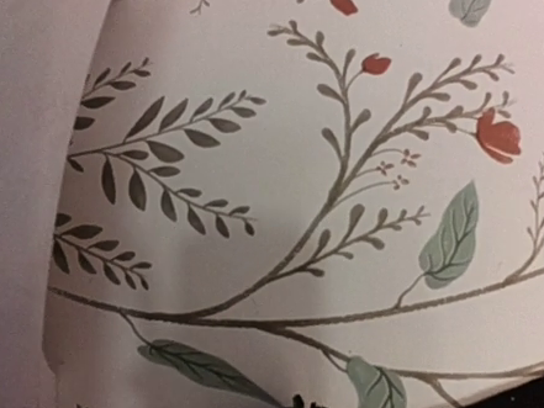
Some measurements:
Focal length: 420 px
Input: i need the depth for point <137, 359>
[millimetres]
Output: 103
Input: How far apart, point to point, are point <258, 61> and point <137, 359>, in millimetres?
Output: 89
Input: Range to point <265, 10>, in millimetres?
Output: 119
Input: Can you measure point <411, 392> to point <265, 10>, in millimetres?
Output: 117
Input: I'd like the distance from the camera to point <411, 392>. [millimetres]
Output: 99
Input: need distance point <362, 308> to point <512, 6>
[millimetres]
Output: 114
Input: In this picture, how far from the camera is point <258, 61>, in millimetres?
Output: 116
